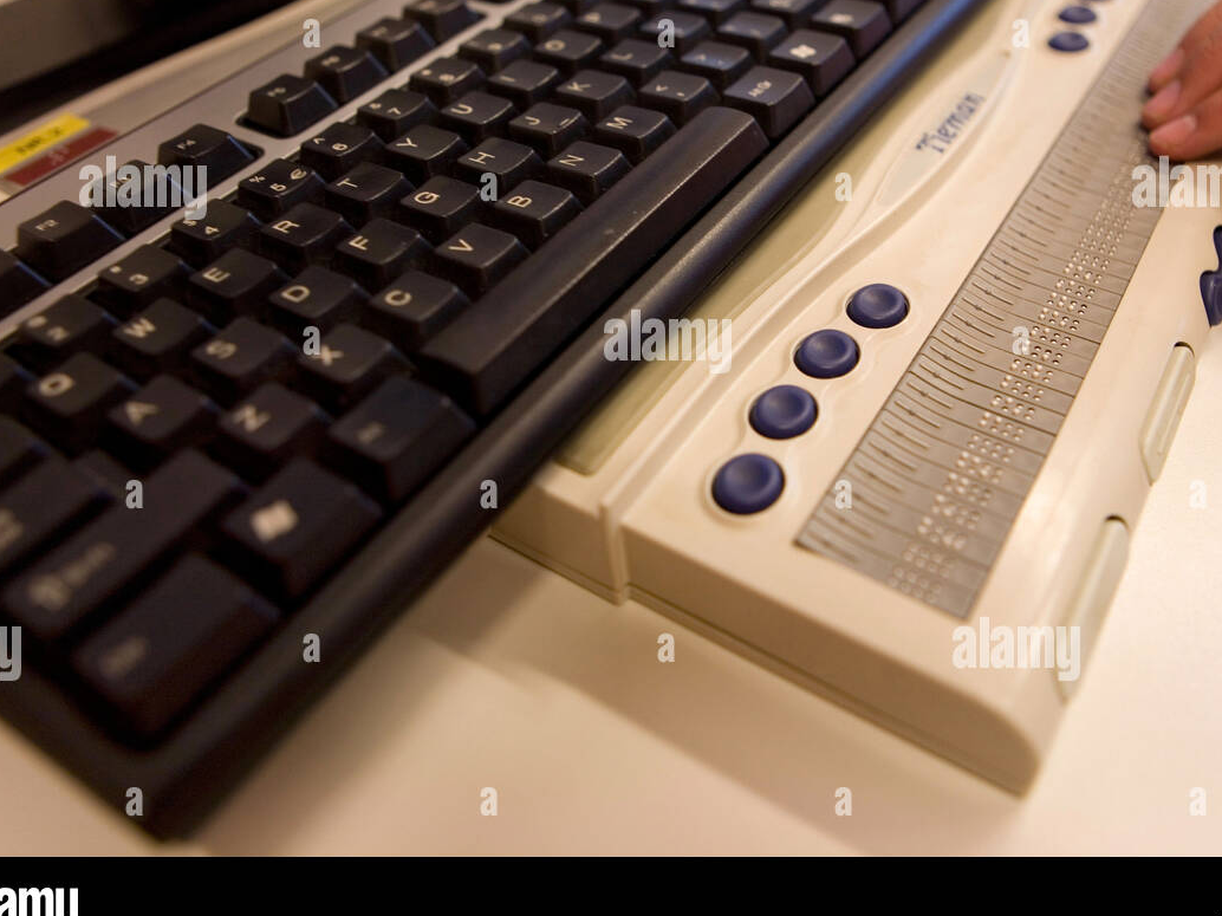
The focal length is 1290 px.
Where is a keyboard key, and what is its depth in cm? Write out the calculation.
Position in the image: (589, 261)
Edge pixels: (447, 384), (751, 119)
Span in the image = √((751 - 447)² + (384 - 119)²) = 403 px
Physical span ≈ 7.8 cm
Depth = focal length · physical span / span in the image = 1290 · 7.8 / 403 = 25.0 cm
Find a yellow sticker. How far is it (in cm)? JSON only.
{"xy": [32, 144], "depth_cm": 31.6}
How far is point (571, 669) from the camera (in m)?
0.244
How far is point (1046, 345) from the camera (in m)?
0.267
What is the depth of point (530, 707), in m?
0.239
